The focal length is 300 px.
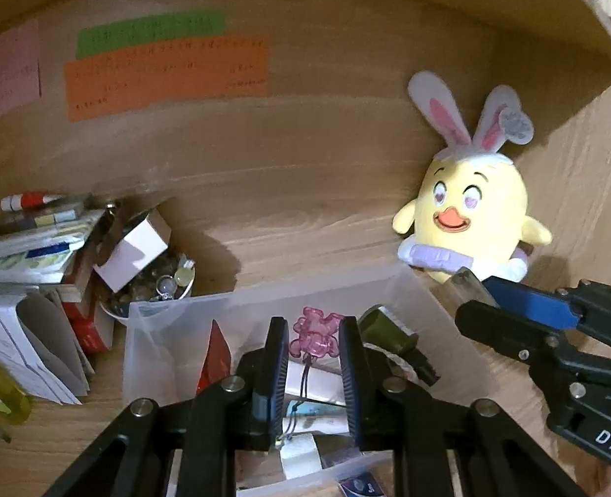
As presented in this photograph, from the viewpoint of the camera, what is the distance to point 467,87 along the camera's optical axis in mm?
336

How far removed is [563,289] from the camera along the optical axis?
0.381 feet

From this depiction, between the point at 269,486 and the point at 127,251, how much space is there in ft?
0.712

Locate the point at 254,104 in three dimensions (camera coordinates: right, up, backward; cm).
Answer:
(-5.2, 14.4, -27.8)

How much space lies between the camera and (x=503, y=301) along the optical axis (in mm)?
134

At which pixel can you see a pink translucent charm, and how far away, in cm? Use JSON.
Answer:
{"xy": [315, 336], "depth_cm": 12.8}

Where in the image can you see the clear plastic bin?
(168, 325)

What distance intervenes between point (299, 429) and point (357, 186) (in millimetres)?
289

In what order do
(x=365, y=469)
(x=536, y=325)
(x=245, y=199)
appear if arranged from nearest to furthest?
(x=536, y=325)
(x=365, y=469)
(x=245, y=199)

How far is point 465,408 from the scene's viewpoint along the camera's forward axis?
0.069 meters

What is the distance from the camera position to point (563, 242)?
11.01 inches

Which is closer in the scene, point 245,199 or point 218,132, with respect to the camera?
point 218,132

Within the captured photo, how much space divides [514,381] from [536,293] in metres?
0.209

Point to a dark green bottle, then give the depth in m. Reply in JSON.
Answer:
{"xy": [387, 333], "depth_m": 0.260}

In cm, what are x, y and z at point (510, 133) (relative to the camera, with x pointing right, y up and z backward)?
(25.5, 14.5, -29.6)

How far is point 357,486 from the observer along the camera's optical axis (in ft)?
0.567

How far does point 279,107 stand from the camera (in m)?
0.288

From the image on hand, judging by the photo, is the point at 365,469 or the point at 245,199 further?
the point at 245,199

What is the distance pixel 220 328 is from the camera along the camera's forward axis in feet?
0.846

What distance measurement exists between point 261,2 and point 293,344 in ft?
0.956
